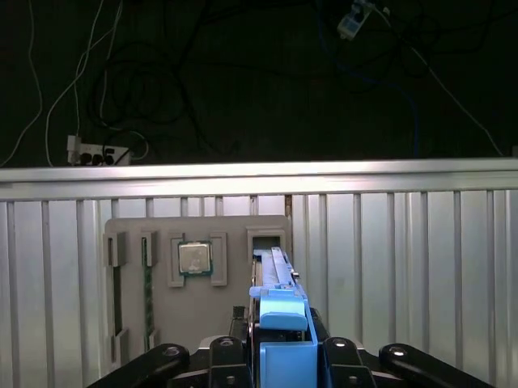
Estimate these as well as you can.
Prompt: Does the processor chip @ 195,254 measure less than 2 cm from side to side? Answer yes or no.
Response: no

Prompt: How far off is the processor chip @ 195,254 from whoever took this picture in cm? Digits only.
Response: 34.9

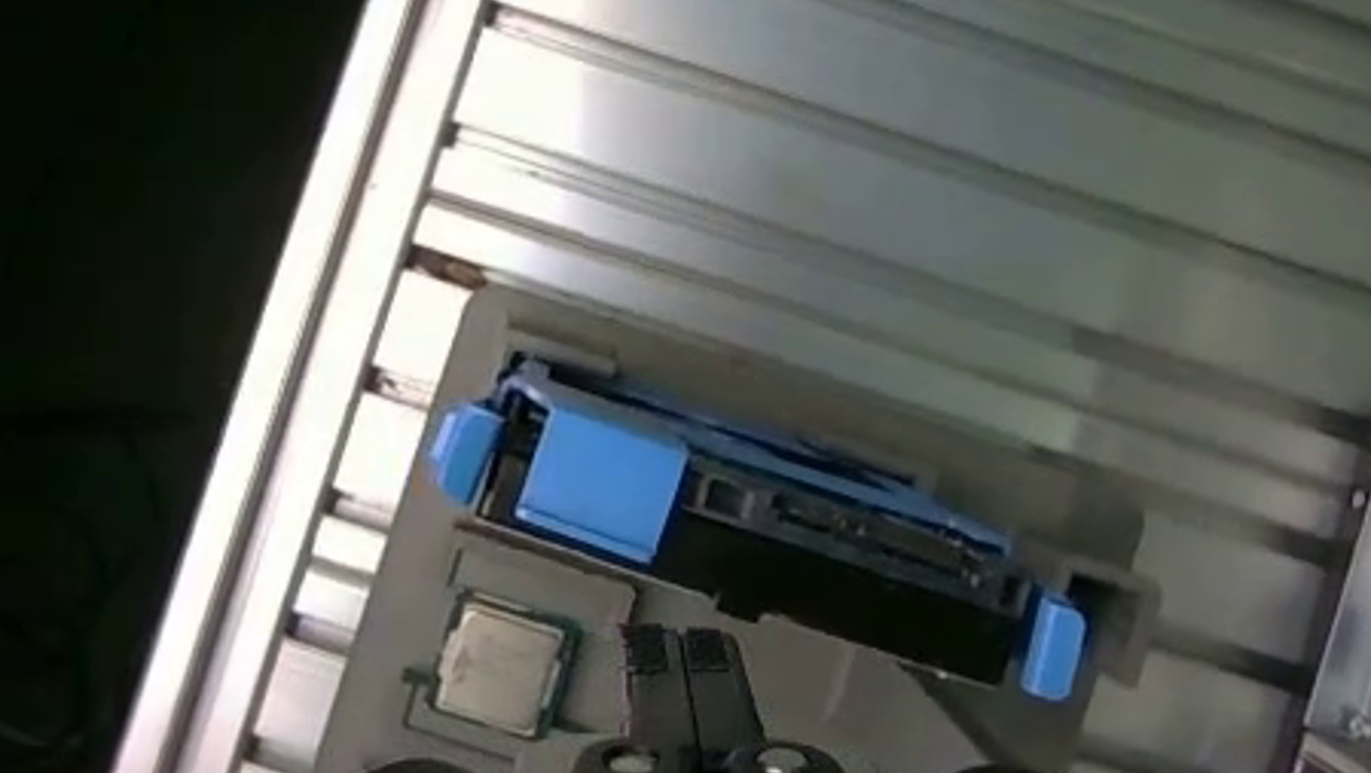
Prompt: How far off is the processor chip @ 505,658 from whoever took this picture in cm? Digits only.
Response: 35.2

